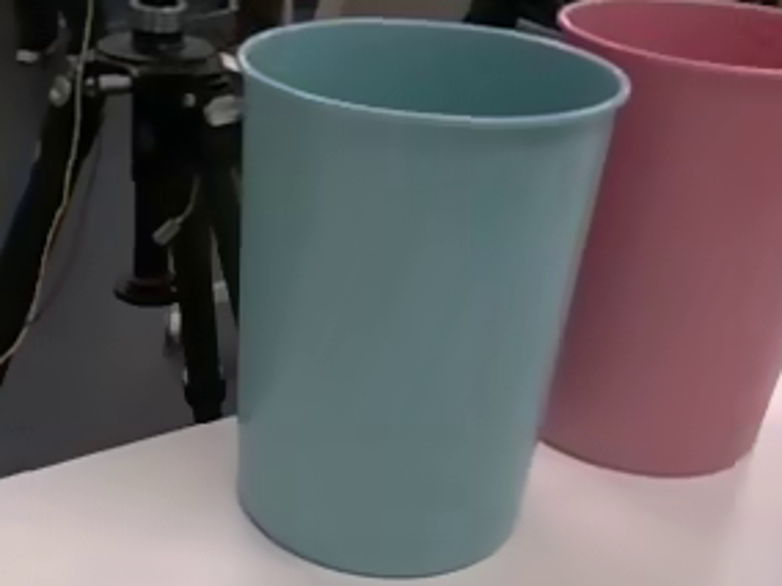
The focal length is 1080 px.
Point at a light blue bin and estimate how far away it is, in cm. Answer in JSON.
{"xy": [400, 317], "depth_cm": 43.9}
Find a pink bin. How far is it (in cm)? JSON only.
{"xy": [720, 262], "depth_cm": 52.5}
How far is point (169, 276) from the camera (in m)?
0.960
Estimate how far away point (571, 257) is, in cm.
45.5
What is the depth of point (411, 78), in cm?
53.0
